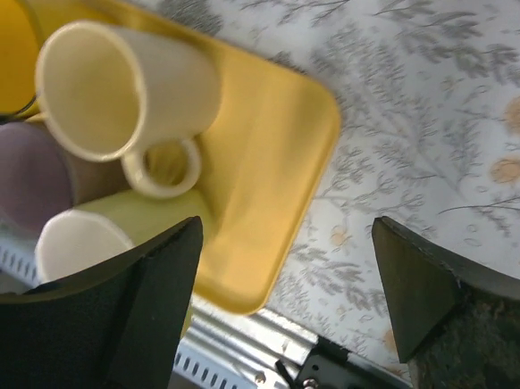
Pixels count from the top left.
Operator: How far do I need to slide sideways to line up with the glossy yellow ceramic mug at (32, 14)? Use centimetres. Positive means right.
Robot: -16.1
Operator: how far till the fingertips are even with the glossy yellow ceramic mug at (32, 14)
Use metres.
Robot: 0.136
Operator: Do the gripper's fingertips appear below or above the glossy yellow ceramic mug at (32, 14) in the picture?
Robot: below
